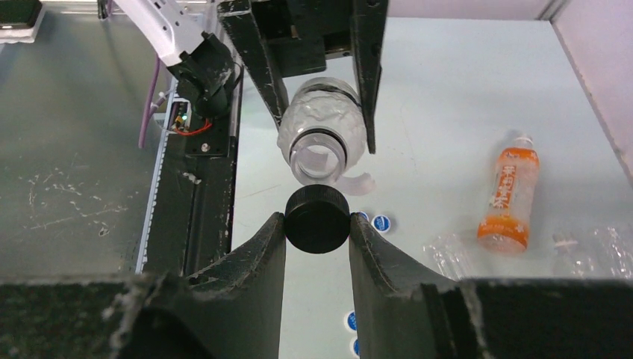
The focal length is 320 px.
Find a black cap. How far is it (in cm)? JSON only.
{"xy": [317, 207], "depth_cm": 13.6}
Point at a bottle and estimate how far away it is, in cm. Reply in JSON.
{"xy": [504, 226], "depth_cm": 46.2}
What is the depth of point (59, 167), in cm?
52.6
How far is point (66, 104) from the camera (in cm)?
58.0
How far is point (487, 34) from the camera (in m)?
0.721
